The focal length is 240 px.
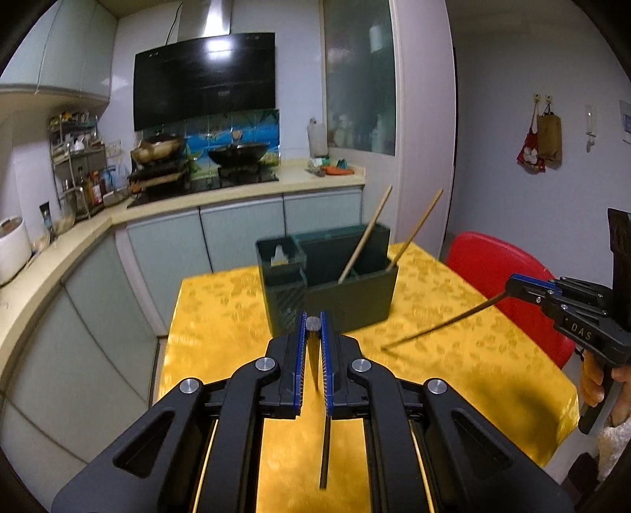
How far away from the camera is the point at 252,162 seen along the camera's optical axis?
1.145 m

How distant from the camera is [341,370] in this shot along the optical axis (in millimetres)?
76

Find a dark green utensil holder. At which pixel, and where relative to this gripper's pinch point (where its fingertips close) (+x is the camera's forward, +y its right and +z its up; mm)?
(347, 304), offset (233, 52, -35)

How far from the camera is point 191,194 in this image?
91.2cm

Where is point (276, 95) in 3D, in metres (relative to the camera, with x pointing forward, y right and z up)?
(1.242, -0.231, 1.011)

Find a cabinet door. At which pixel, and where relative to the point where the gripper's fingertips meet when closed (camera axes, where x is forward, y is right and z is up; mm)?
(322, 209), offset (968, 41, 262)

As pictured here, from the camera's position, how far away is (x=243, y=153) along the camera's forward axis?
101.1 cm

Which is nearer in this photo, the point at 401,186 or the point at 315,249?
the point at 315,249

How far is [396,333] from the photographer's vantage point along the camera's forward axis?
0.393m

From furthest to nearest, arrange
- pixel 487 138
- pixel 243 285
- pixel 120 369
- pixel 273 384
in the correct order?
pixel 487 138 → pixel 120 369 → pixel 243 285 → pixel 273 384

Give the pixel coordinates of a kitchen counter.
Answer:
[79, 237]

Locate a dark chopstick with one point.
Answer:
(324, 446)

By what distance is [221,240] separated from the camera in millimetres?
1009

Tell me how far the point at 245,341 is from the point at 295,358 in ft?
1.118

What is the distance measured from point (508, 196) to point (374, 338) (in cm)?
201.2

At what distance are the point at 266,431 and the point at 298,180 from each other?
1.002 m

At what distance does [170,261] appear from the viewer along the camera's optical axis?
0.967 metres

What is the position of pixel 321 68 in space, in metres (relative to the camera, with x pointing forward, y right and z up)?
(1.228, 0.050, 1.241)

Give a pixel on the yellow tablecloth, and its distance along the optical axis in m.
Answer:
[221,316], 0.439 m

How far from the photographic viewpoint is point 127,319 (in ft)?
2.752

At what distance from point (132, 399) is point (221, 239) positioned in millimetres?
818
